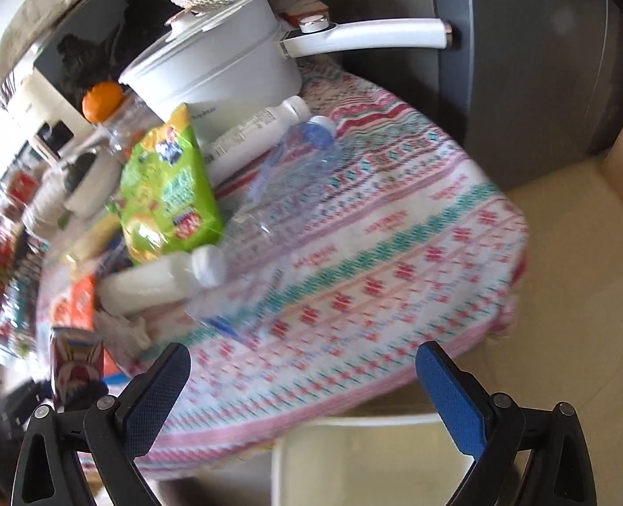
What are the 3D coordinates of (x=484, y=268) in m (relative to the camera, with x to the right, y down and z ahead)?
(0.131, 0.010, 0.174)

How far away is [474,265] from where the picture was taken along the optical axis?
179 millimetres

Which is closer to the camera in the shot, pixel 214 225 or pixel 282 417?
pixel 282 417

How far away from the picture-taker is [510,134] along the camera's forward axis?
327 millimetres

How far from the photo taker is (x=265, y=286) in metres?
0.240

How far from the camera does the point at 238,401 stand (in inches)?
7.88

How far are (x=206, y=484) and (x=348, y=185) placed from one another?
0.677 metres

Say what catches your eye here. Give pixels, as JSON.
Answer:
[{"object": "white plastic bin", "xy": [364, 472]}]

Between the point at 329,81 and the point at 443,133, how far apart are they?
0.202m

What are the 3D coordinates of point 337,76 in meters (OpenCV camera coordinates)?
(0.042, -0.278, 0.360)

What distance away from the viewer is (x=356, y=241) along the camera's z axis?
0.230 metres

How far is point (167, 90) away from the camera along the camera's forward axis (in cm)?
24.3

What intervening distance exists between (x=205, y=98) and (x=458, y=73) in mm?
319

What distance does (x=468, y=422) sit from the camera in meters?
0.062

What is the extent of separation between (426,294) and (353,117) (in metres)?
0.225

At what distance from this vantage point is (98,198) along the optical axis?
40.3 centimetres

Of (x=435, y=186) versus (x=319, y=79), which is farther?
(x=319, y=79)
